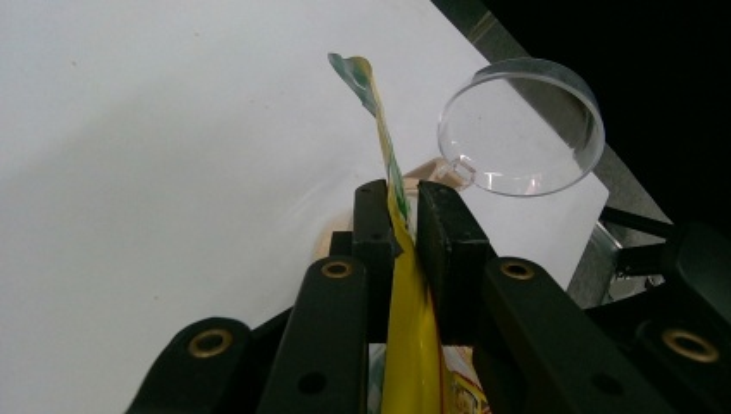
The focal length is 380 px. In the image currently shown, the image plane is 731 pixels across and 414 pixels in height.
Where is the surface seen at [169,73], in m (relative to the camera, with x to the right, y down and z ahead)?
(-0.145, -0.099, 0.275)

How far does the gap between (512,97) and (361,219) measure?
134mm

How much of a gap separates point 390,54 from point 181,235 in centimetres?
24.7

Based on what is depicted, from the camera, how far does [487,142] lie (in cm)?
21.3

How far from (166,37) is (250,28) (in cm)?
6.5

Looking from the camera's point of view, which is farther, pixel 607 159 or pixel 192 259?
pixel 607 159

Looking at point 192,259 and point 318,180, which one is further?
point 318,180

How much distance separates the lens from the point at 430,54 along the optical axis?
1.247 ft

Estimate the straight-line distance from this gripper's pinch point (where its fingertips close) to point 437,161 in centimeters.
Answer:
15.1

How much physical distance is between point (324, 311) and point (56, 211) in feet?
0.81

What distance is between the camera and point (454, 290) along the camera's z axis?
0.08m

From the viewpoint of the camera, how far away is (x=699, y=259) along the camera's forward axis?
36.4 cm

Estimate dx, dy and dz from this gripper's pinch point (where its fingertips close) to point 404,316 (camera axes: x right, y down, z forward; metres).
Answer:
(-0.002, 0.021, -0.032)

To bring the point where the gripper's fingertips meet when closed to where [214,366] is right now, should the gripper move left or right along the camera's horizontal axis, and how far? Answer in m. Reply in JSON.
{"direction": "left", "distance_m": 0.032}

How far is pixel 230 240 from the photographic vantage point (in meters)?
0.26

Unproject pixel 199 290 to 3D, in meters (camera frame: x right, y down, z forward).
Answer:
(-0.111, 0.056, 0.249)

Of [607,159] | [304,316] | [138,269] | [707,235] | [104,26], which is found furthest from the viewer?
[607,159]

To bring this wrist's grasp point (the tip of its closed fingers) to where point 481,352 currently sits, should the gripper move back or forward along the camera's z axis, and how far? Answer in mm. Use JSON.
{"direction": "back", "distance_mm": 35}

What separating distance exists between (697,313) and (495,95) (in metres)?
0.34

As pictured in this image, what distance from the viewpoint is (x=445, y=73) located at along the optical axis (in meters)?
0.38

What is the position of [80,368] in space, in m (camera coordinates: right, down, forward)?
(-0.166, 0.093, 0.216)

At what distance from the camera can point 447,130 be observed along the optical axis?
205mm

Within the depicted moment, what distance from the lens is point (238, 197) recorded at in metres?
0.27

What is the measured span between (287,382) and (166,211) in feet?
0.78

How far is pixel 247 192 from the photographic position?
0.908ft

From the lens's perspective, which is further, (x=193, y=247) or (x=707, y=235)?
(x=707, y=235)

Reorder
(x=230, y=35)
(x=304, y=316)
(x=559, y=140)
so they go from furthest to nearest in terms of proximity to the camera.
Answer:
(x=230, y=35) → (x=559, y=140) → (x=304, y=316)
